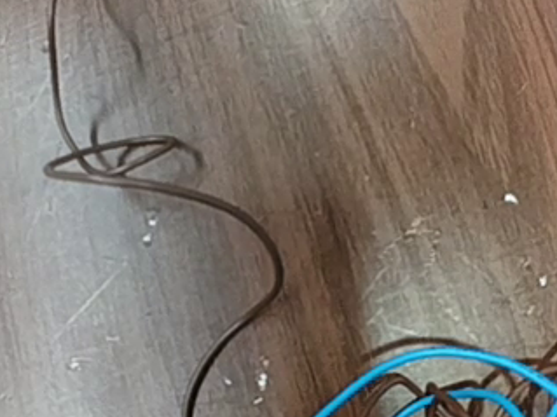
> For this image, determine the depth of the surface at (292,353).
13.9 cm.
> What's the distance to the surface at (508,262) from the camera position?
13.6 cm.
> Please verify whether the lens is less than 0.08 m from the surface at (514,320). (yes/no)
No.
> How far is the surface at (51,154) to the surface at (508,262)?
12.4 cm.
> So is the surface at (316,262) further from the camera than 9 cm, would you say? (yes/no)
Yes.
